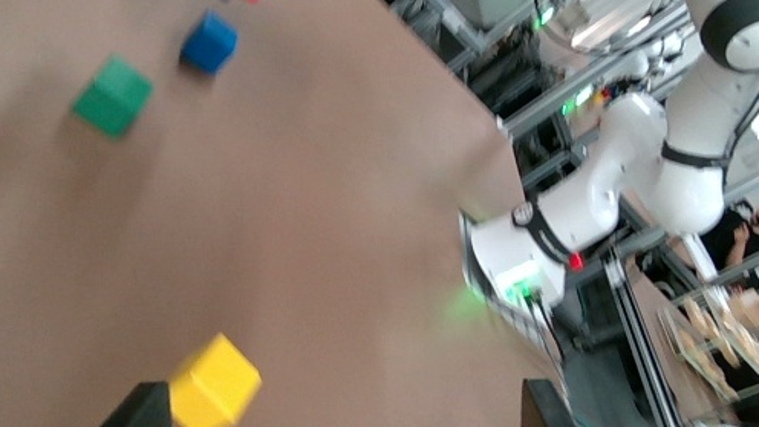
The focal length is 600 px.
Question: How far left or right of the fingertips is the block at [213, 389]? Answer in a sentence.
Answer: To be in line with the block at [213, 389], the fingertips should slide 122 mm left.

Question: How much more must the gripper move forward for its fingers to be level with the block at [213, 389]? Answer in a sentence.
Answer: The forward offset of the block at [213, 389] from the gripper's fingertips along the gripper's pointing direction is 277 mm.

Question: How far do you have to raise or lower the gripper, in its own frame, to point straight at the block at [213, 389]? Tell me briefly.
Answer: Go 133 mm down.

